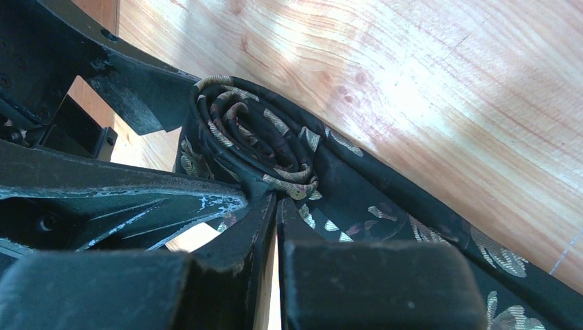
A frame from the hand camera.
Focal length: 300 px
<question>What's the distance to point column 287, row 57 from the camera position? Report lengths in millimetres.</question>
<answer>161 millimeters</answer>
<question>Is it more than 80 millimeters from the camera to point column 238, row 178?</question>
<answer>Yes</answer>
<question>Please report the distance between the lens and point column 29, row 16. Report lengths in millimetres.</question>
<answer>132 millimeters</answer>
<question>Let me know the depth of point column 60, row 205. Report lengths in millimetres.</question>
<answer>118 millimeters</answer>
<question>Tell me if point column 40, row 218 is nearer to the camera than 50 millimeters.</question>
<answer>No</answer>
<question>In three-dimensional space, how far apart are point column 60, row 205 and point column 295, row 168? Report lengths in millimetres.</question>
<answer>102 millimeters</answer>
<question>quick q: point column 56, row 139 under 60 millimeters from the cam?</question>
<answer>No</answer>
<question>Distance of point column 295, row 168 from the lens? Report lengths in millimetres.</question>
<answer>150 millimeters</answer>
